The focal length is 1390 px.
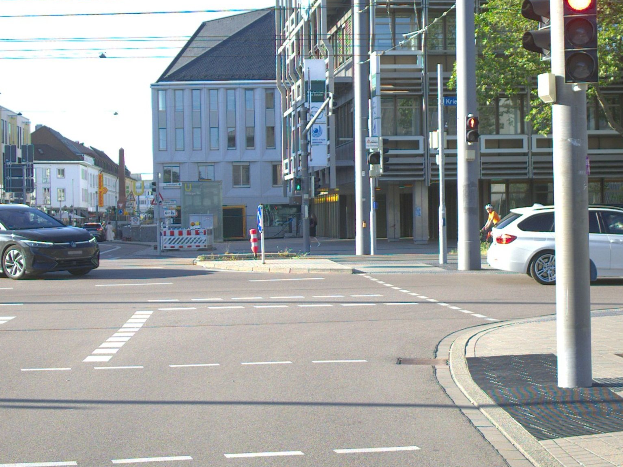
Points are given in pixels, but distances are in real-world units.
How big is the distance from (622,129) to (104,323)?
51.8 meters

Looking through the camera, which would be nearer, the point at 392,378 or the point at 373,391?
the point at 373,391

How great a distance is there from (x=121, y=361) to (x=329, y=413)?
3.94 meters

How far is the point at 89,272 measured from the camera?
30.0 m

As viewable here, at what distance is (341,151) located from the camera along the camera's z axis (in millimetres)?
66930

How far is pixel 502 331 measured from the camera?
16.9 m

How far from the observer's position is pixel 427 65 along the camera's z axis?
65.7 meters

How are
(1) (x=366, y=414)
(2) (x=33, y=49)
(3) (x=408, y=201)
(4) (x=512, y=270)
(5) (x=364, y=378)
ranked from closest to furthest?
1. (1) (x=366, y=414)
2. (5) (x=364, y=378)
3. (4) (x=512, y=270)
4. (2) (x=33, y=49)
5. (3) (x=408, y=201)

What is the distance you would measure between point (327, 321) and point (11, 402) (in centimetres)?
800

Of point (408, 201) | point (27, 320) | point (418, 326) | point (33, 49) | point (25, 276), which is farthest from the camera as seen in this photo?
point (408, 201)

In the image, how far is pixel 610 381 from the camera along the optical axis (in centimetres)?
1187

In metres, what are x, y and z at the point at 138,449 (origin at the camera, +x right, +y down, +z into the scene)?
(-1.09, 1.35, 8.73)

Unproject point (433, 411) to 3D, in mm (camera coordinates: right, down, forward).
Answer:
(916, 1323, 10420)

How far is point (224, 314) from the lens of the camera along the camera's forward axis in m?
19.5

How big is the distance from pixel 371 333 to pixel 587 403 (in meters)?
6.13

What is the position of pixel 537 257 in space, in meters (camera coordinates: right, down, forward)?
(4.13, 0.43, 25.52)

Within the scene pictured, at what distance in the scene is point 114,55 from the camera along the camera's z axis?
37.1 meters

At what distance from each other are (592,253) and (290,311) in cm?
761

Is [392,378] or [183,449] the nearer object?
[183,449]

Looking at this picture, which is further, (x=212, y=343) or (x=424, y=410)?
(x=212, y=343)

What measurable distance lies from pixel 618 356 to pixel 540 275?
38.3 ft

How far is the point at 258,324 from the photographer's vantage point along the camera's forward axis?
18.2 metres

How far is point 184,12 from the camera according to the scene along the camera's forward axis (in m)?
37.0
